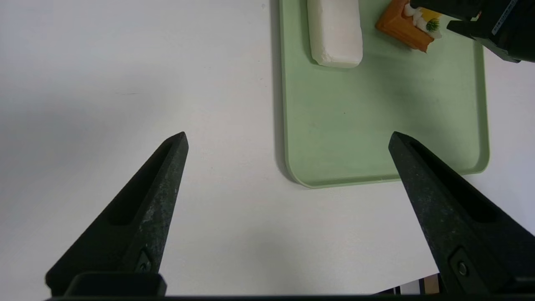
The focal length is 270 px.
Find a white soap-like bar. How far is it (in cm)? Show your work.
Position in the image: (335, 31)
Edges: (309, 35), (361, 32)
Size in the image = √((361 - 309)² + (35 - 32)²) = 52 px
Real size ≈ 6.0 cm
Depth = focal length × real size / size in the image = 270 × 6.0 / 52 = 31.2 cm
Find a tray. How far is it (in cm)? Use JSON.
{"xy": [411, 92], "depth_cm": 37.7}
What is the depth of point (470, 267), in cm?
7.3
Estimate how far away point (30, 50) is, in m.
0.211
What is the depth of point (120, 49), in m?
0.236
